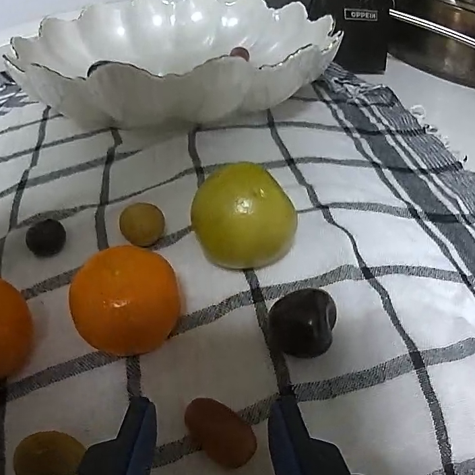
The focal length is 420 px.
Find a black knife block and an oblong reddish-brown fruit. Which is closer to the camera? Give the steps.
Black knife block: at (361, 13), depth: about 33.0 cm
Oblong reddish-brown fruit: at (220, 431), depth: about 13.6 cm
Comparison: 13.6 < 33.0
Closer to the camera: oblong reddish-brown fruit
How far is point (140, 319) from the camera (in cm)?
15.1
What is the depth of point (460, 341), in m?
0.17
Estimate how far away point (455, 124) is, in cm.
31.7
